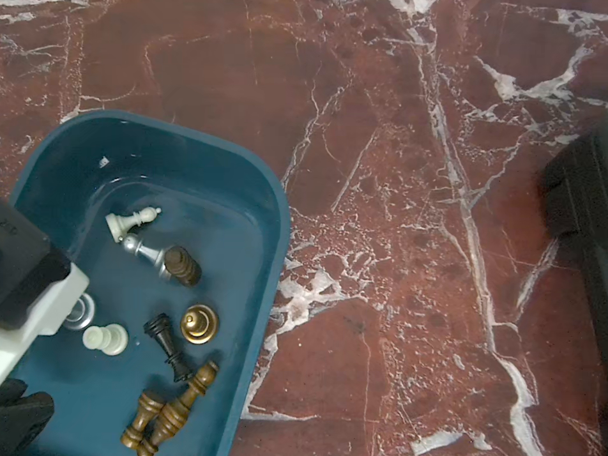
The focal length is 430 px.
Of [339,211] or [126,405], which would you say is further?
[339,211]

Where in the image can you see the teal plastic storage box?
[268, 232]

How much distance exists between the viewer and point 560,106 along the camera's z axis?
1.170ft

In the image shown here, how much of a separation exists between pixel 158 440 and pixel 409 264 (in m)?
0.200

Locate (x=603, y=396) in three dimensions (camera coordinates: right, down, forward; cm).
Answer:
(19.1, 10.2, 30.1)

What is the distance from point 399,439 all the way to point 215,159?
0.204 meters

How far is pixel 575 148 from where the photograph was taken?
29.8 cm

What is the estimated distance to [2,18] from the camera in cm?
34.4

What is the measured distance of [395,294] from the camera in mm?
308

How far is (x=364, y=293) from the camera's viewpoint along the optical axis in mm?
307

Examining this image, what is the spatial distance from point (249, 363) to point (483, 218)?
0.201m

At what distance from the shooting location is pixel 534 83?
361 millimetres

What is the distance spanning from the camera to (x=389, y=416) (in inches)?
11.29

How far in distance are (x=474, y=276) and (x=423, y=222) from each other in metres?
0.049

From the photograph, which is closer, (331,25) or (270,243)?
(270,243)

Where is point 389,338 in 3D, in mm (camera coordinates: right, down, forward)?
(56, 70, 300)

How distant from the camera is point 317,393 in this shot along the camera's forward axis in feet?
0.941

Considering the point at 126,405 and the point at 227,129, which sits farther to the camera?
the point at 227,129
